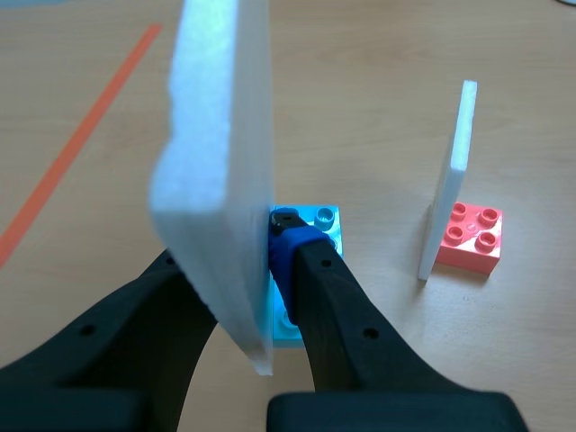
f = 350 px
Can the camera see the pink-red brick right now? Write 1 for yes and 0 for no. 1
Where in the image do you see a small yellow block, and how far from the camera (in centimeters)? There isn't a small yellow block in this view.
